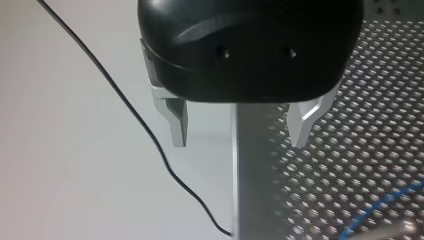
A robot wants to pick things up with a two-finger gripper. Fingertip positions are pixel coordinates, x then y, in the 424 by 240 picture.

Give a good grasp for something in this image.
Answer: [[132, 130], [151, 117]]

